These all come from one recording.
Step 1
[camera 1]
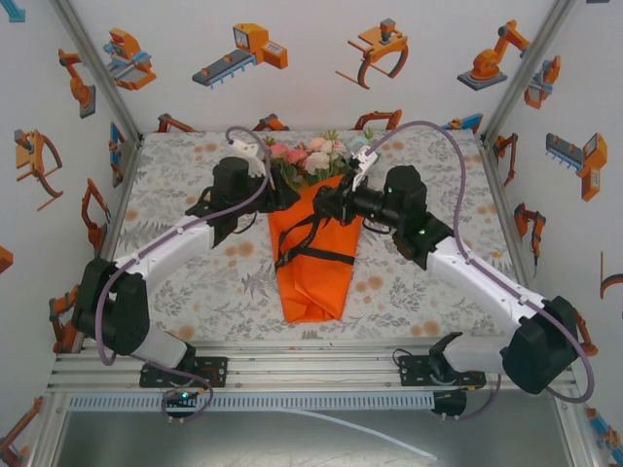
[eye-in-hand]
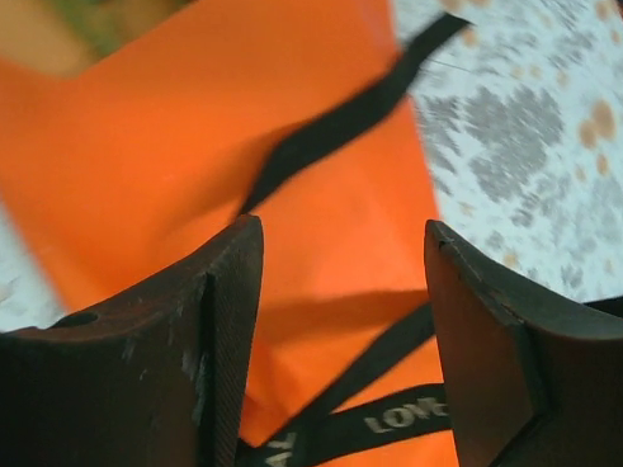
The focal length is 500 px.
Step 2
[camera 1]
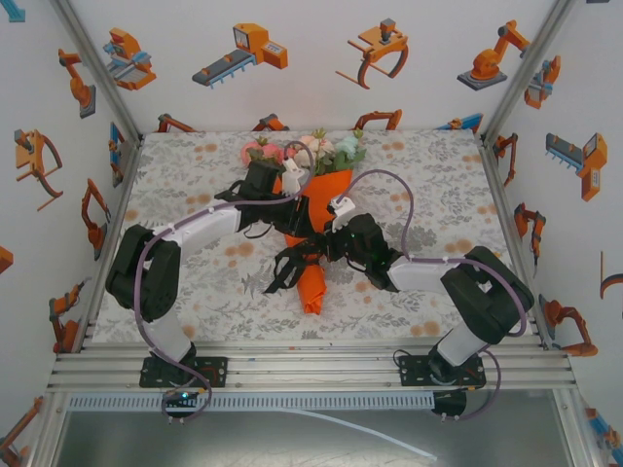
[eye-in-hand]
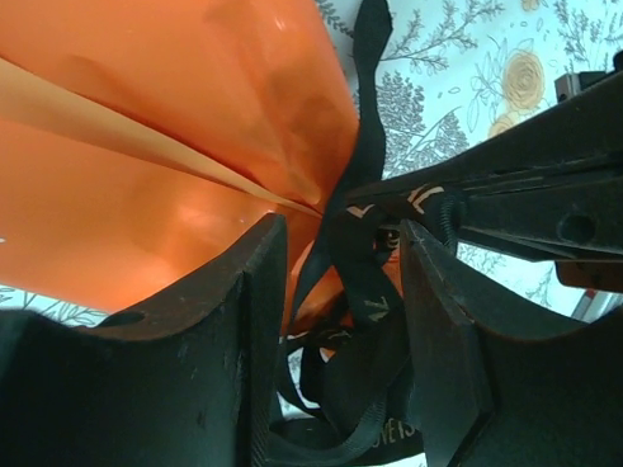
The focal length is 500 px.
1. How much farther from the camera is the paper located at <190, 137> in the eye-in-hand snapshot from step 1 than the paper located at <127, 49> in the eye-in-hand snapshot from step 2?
10.3 centimetres
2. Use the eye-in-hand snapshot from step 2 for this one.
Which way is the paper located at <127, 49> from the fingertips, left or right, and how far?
6.7 centimetres to the left
